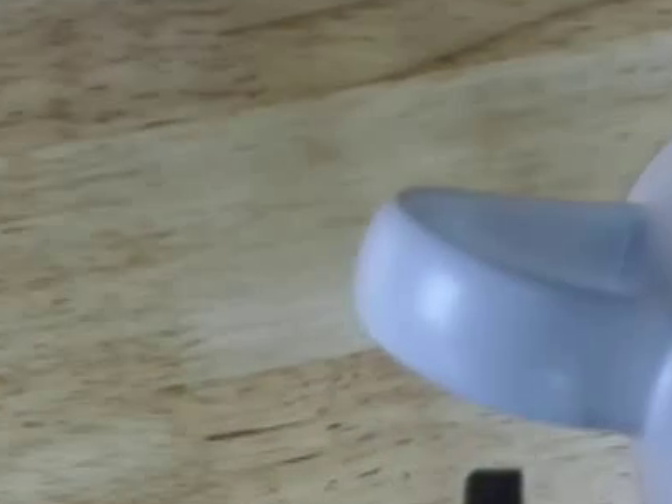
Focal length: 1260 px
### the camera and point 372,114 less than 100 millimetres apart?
nope

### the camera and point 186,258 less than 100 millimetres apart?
nope

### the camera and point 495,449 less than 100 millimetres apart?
nope

